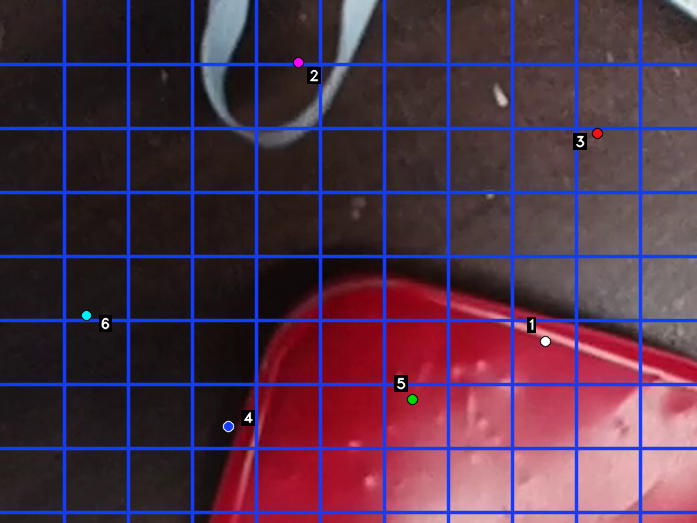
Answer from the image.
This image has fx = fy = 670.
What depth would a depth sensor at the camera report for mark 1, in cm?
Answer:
14.7
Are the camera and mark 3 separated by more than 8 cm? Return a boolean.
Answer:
true
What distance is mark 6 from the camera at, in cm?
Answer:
13.9
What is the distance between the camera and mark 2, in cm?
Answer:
13.6
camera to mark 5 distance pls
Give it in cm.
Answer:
14.6
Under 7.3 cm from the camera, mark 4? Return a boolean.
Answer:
false
